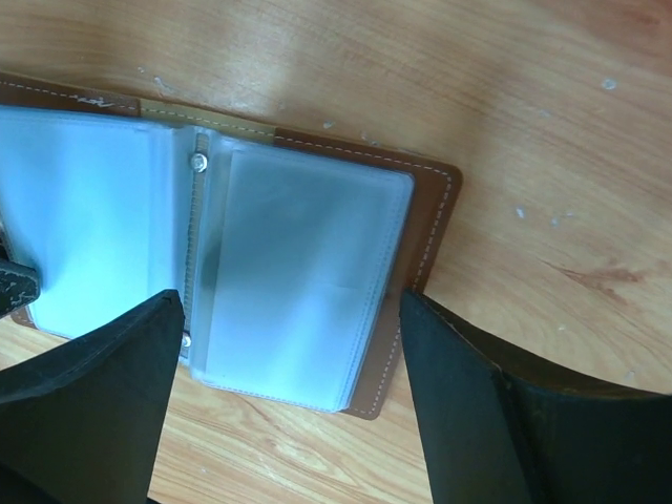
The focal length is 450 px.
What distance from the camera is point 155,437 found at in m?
0.117

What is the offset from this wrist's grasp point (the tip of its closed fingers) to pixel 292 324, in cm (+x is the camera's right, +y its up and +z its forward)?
(0.6, -0.8, 1.0)

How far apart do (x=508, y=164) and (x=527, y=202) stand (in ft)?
0.044

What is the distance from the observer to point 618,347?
16.1 centimetres

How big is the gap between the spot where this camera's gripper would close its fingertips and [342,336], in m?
0.029

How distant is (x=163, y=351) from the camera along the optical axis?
12.3 cm

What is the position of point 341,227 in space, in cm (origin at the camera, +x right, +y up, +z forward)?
(0.1, 0.8, 14.2)

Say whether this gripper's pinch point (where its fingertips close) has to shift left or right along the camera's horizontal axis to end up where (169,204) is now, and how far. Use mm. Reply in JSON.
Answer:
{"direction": "left", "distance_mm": 32}

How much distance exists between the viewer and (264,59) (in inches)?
5.11

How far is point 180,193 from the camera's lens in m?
0.139

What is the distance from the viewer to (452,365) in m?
0.102

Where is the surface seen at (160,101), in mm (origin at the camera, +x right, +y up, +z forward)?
(-56, 48, 137)

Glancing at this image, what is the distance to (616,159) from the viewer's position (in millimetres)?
135

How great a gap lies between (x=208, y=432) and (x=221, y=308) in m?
0.075

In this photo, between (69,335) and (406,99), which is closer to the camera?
(406,99)

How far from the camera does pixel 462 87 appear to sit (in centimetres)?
13.0

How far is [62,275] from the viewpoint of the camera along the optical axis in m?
0.154

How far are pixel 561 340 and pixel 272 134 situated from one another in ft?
0.391

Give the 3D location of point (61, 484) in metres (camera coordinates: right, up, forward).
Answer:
(-0.045, -0.038, 0.069)

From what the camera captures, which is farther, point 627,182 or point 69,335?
point 69,335

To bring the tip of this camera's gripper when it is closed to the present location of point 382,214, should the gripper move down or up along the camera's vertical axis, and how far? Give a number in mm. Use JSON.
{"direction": "up", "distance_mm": 29}

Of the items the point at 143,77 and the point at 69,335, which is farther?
the point at 69,335

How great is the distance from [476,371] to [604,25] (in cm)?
9.6

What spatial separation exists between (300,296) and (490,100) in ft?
0.272

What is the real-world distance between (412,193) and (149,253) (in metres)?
0.089
